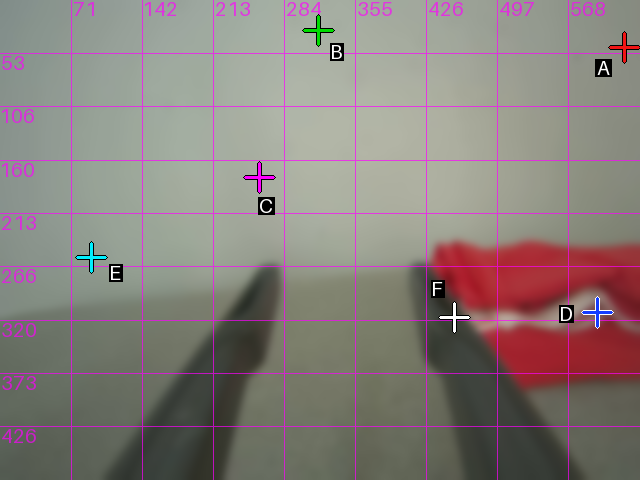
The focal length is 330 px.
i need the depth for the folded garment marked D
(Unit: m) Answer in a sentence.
The depth at the folded garment marked D is 0.206 m.

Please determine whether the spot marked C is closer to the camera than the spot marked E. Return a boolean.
true

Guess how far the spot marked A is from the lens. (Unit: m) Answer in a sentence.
Along the camera's viewing axis, the spot marked A is 0.349 m out.

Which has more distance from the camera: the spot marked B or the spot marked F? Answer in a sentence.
Of the spot marked F and the spot marked B, the one farther from the camera is the spot marked B.

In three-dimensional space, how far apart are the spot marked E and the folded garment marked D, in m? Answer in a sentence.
From the spot marked E to the folded garment marked D it is 0.760 m.

